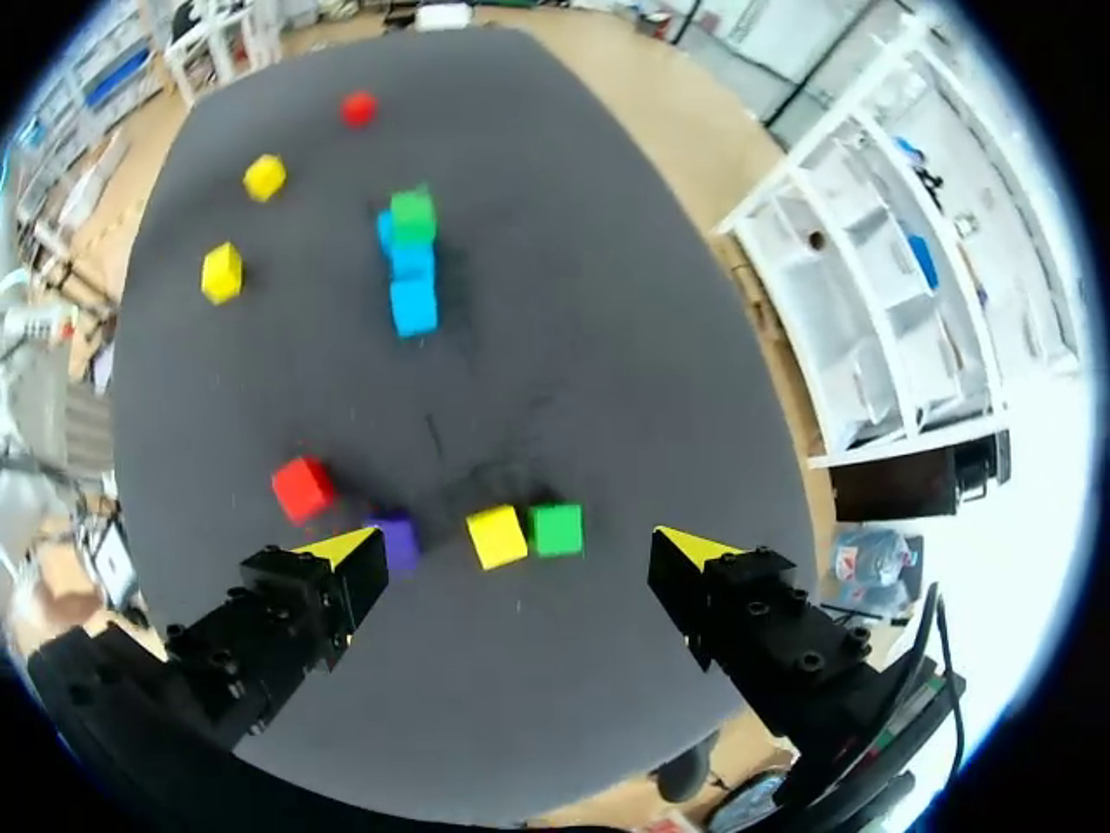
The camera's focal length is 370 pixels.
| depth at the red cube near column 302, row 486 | 195mm |
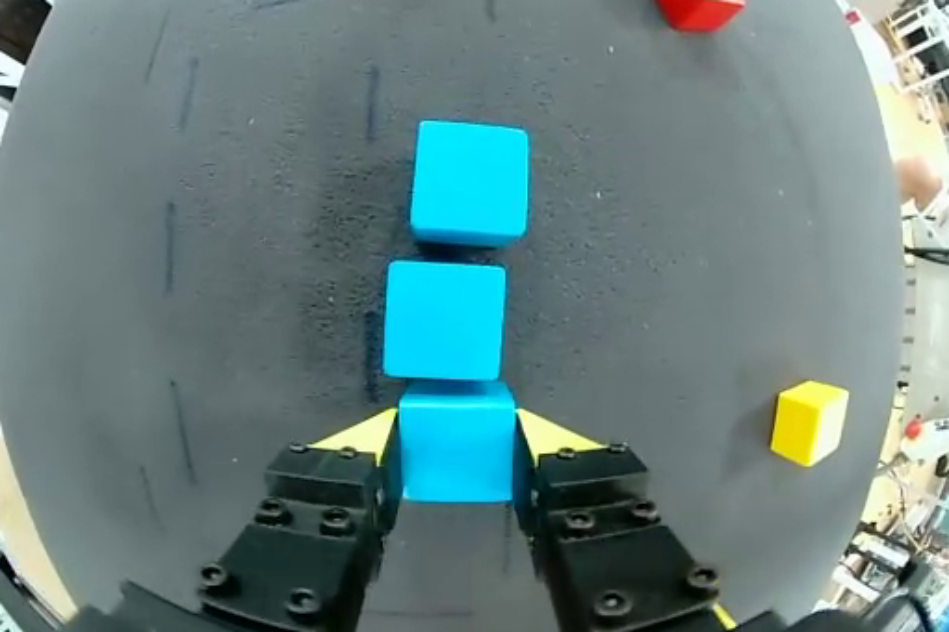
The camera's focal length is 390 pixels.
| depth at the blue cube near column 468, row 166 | 100mm |
